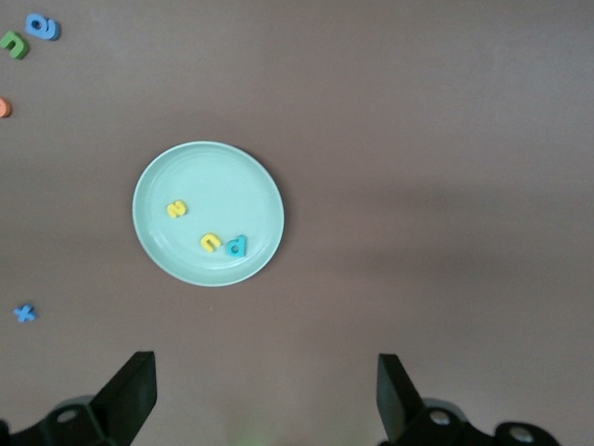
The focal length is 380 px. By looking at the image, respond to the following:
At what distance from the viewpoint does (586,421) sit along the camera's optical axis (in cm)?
63.9

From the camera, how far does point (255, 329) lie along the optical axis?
1.902 feet

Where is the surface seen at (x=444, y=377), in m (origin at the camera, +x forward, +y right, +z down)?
(0.609, 0.239, 0.251)

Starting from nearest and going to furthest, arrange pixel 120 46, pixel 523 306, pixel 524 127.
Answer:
1. pixel 120 46
2. pixel 524 127
3. pixel 523 306

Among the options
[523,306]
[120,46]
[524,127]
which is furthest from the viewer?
[523,306]

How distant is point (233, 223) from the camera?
52.2 centimetres

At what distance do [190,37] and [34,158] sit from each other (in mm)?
264

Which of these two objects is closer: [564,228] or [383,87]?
[383,87]

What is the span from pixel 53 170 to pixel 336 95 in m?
0.389

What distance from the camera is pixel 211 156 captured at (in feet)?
1.606

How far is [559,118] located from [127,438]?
22.75 inches

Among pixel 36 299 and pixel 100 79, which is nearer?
pixel 100 79

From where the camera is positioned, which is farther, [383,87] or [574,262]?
[574,262]

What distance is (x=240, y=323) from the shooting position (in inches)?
22.67

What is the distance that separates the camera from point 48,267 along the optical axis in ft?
1.788

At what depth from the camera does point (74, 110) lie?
479 millimetres

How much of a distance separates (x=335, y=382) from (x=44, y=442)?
1.861 feet

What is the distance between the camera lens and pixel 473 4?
44.7cm

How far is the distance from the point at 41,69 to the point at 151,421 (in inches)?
21.99

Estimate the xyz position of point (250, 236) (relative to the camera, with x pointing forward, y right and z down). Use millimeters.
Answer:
(527, -65, 19)

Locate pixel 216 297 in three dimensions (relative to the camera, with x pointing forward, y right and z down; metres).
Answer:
(0.562, -0.121, 0.111)

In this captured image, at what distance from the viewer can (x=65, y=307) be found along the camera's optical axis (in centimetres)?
56.5

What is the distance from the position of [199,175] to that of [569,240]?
529mm
